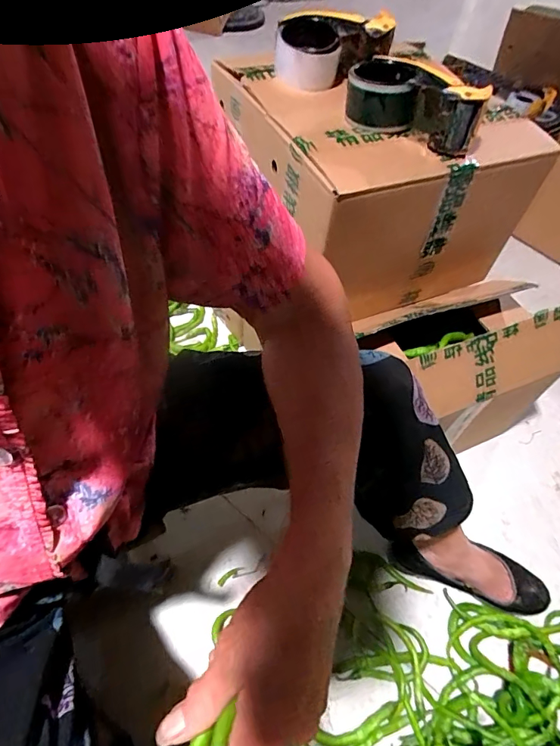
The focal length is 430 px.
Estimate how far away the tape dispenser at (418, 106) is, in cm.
52.5
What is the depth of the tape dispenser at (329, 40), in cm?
61.6
